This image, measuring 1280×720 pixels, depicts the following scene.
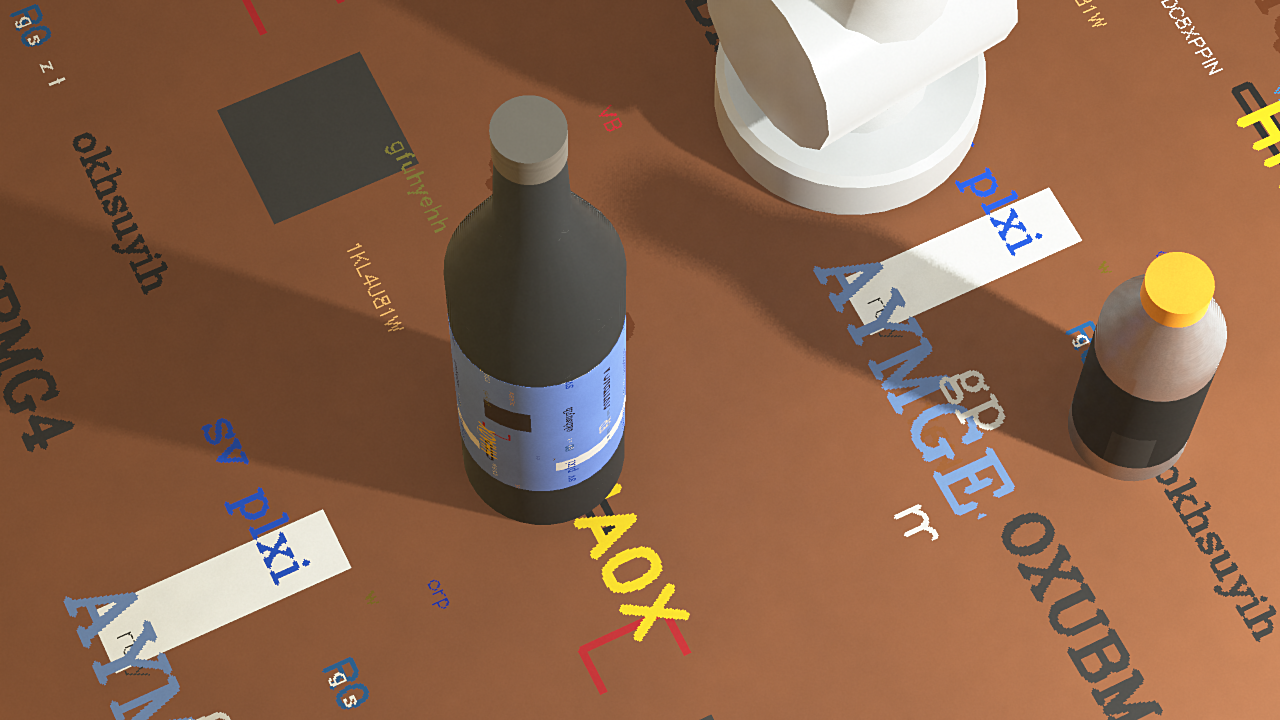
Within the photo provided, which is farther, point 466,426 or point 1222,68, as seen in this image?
point 1222,68

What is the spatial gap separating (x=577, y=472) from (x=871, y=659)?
16.0cm

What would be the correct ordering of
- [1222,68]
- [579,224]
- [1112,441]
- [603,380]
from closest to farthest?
[579,224]
[603,380]
[1112,441]
[1222,68]

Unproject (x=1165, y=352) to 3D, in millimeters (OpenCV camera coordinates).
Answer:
(228, -3, 1346)

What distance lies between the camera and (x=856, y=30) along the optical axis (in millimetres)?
1398

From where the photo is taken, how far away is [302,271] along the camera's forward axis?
1494 mm

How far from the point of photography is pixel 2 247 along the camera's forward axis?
1.498 m

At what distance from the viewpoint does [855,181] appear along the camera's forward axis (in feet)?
4.857

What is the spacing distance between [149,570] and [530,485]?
0.183m

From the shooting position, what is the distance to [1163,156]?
1.526 metres

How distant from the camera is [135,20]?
155.5cm

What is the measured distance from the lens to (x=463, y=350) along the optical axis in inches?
51.42

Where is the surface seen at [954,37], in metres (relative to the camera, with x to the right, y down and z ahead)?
(0.145, -0.149, 1.429)

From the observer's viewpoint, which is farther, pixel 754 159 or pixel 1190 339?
pixel 754 159

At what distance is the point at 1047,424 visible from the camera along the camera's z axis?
1.462 metres

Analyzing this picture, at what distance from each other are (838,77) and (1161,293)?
0.183 m

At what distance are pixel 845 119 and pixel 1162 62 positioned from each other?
8.40 inches
